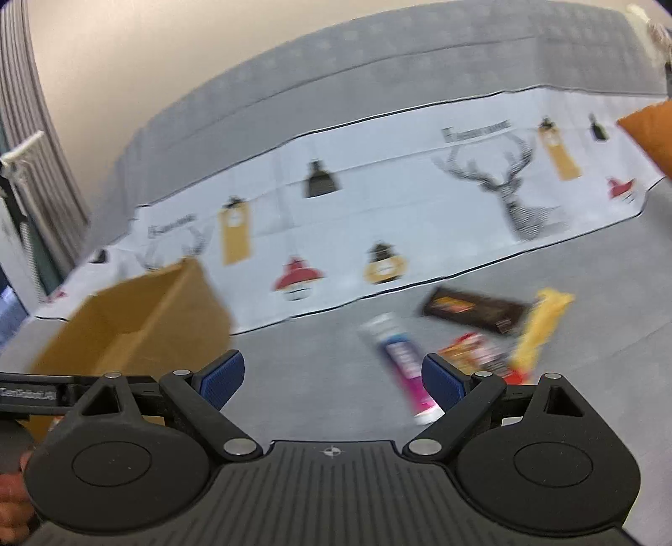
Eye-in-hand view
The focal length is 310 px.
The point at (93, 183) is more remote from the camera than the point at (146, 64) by 229 mm.
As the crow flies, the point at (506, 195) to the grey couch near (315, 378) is 396 mm.
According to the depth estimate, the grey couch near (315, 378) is 338 mm from the camera.
